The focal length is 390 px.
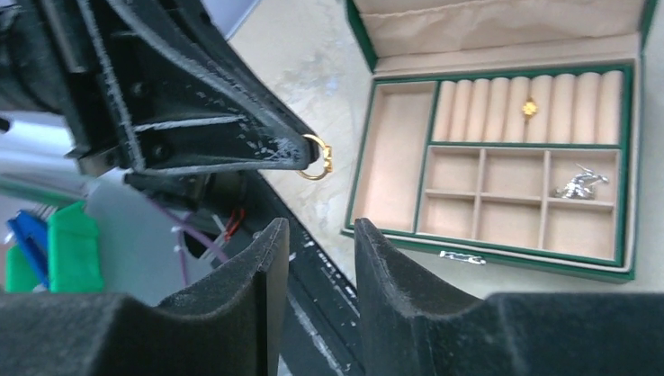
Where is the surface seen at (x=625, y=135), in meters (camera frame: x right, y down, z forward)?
(0.216, -0.039, 0.288)

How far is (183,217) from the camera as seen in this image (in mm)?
551

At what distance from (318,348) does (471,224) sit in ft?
0.676

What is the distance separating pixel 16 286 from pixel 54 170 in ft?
1.093

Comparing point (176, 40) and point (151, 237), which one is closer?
point (176, 40)

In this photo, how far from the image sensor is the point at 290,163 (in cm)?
17.2

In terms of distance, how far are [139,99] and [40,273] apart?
587 millimetres

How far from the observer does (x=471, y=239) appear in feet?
1.050

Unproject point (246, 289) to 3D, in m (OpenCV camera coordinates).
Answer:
(-0.018, 0.021, 0.080)

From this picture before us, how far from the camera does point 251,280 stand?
8.6 centimetres

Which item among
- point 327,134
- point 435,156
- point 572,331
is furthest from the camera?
point 327,134

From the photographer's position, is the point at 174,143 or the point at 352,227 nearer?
the point at 174,143

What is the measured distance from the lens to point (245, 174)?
52.2 cm

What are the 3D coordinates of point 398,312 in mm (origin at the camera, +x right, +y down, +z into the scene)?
(11, 20, 64)

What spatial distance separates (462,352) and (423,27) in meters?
0.355

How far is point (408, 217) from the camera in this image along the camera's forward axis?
0.362 m

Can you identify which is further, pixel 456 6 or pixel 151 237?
pixel 151 237

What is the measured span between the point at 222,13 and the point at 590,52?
55.5 centimetres

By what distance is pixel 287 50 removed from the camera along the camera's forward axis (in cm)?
56.3

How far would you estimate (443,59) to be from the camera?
0.373 metres

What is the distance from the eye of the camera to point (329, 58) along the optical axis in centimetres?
52.0

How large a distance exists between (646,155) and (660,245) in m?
0.075

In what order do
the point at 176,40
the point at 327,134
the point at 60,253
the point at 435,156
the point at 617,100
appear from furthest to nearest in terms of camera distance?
the point at 60,253
the point at 327,134
the point at 435,156
the point at 617,100
the point at 176,40
